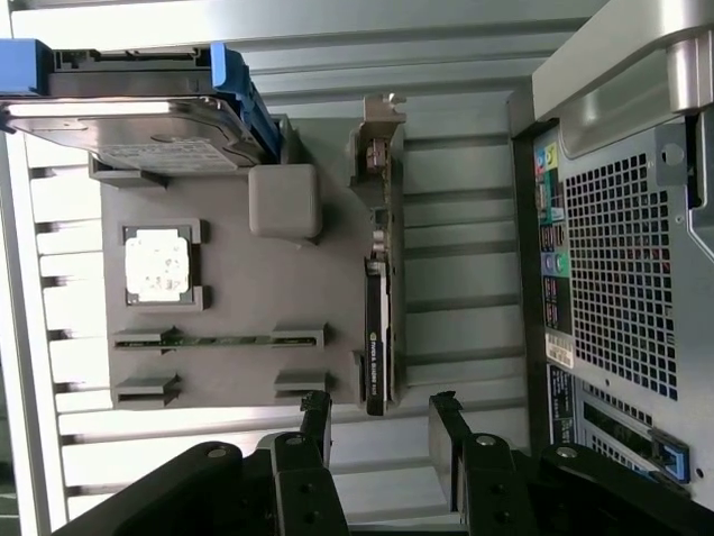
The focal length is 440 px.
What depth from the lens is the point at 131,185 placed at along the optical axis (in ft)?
1.006

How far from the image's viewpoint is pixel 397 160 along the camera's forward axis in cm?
32.2

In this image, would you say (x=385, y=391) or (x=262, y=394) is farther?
(x=262, y=394)

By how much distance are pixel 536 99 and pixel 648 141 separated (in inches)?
3.53

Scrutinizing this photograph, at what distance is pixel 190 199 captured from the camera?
0.318 meters

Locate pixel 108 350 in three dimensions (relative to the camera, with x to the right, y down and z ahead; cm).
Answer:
(-18.1, 6.0, 31.8)

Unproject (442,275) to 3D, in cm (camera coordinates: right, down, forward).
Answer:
(6.4, 0.6, 32.9)

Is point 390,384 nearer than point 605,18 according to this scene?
No

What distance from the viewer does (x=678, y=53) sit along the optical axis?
169 millimetres

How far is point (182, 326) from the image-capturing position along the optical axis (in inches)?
12.58

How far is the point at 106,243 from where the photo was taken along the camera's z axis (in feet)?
1.036

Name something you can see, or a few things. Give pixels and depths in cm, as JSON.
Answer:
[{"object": "gpu", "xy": [377, 335], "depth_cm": 24.8}]

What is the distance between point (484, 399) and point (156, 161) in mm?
278

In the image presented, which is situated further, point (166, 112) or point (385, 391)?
point (385, 391)

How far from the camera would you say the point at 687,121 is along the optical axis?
175mm

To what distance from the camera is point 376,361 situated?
0.250 m

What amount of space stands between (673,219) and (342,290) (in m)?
0.203

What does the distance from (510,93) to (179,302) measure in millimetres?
282
